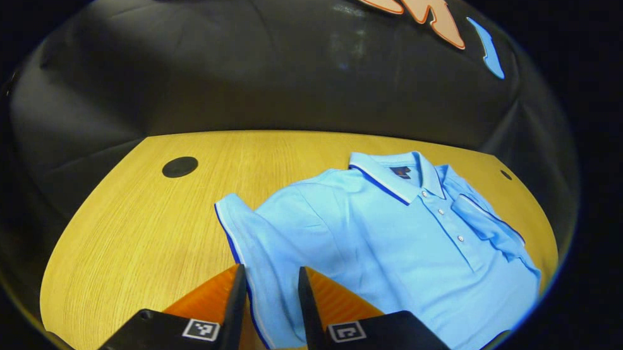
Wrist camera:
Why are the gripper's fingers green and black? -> The gripper's fingers are orange and black, not green and black.
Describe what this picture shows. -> A light blue polo shirt lies on a wooden table in front of a black covering, with a gripper's two fingers at the bottom of the view.
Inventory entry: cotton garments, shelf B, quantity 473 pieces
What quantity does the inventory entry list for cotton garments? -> The entry lists 473 pieces.
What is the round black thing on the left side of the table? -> A dark round spot, like a cable hole cover
What is the depth value of the spot at pixel (284, 127), in cm? -> 34.6 cm
What depth does the camera see the spot at pixel (189, 50) at, in cm? -> 21.0 cm
Can you tell how far the spot at pixel (256, 319) is from the camera, in cm? -> 9.2 cm
How much more distant than the wooden table located at (143, 244) is the light blue polo shirt located at (408, 244), in cm? -> 5.8 cm
